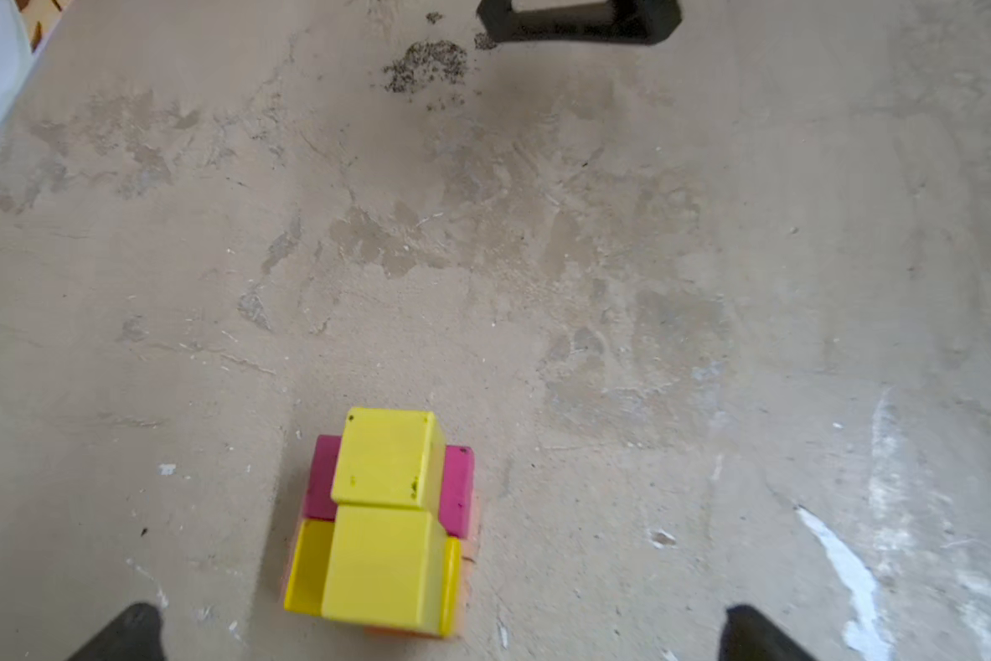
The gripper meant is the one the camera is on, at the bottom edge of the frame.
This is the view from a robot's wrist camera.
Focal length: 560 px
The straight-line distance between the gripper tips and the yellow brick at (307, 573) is 11.5 centimetres.
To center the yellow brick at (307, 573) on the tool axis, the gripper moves 4.5 centimetres left and 7.3 centimetres down.
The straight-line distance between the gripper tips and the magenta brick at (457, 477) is 10.8 centimetres.
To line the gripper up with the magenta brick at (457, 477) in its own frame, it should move 0.8 centimetres right and 4.9 centimetres down.
